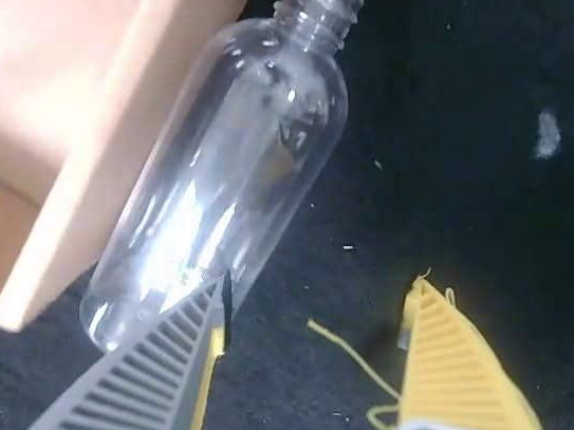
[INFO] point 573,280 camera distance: 15.4 centimetres
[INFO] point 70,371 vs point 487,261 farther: point 70,371
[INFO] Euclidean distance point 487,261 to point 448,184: 2.9 centimetres
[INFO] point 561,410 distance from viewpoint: 16.5 centimetres
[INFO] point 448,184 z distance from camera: 15.2 centimetres
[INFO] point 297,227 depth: 16.1 centimetres
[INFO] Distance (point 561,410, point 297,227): 11.0 centimetres
